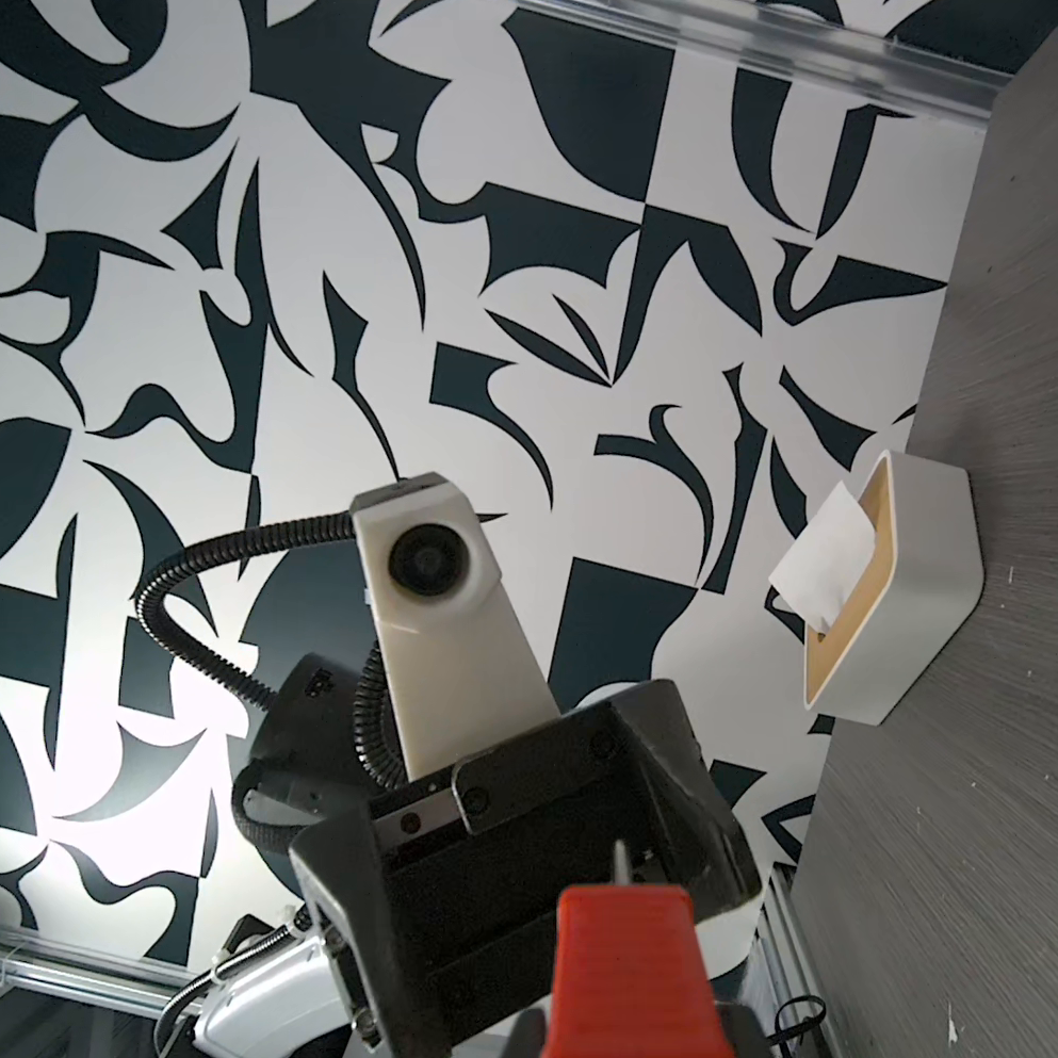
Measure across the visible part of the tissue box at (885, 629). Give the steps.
Real size ≈ 19.5 cm
Edge pixels: (850, 719), (950, 466)
Size in the image = √((950 - 850)² + (719 - 466)²) = 272 px
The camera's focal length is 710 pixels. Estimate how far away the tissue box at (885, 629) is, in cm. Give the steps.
Distance from the camera = focal length × real size / size in the image = 710 × 19.5 / 272 = 50.9 cm
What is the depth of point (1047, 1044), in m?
0.316
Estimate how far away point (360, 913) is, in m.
0.161
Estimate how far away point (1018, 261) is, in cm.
50.8
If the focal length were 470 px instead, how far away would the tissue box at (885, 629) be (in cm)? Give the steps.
Distance from the camera = focal length × real size / size in the image = 470 × 19.5 / 272 = 33.7 cm
